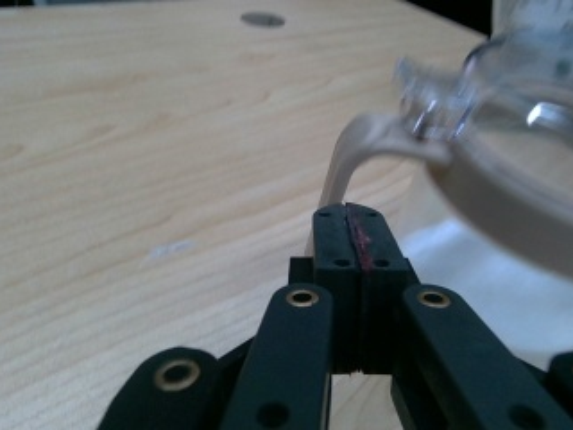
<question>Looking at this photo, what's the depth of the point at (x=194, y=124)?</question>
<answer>26.2 cm</answer>
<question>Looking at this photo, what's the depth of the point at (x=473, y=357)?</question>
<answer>5.6 cm</answer>
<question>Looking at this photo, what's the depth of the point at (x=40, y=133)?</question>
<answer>23.9 cm</answer>
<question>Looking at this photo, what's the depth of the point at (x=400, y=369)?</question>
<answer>7.6 cm</answer>
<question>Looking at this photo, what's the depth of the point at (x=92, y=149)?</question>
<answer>23.3 cm</answer>
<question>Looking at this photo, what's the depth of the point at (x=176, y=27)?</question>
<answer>38.4 cm</answer>
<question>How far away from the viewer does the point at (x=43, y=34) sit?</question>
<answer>33.9 cm</answer>
